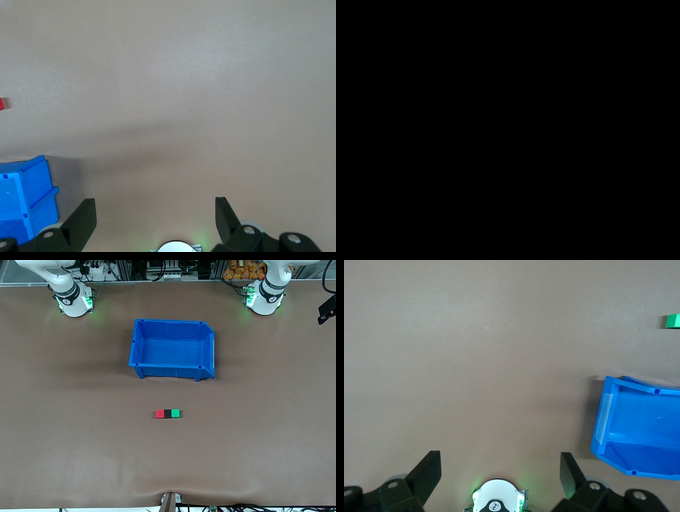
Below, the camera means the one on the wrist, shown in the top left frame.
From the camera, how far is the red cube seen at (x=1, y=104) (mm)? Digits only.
640
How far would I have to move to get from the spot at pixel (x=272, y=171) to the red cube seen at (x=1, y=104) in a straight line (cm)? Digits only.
89.9
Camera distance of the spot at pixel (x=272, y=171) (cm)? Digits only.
66.2
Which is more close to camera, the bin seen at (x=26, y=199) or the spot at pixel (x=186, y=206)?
bin seen at (x=26, y=199)
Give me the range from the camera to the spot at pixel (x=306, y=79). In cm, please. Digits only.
60.2
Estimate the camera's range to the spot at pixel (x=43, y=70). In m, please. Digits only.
0.623
